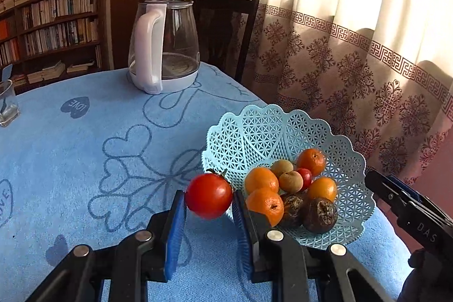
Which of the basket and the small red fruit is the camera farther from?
The basket
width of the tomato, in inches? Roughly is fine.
1 in
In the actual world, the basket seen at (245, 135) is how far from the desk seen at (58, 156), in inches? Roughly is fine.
11 in
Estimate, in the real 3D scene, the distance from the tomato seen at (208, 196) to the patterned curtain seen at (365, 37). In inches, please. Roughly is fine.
32 in
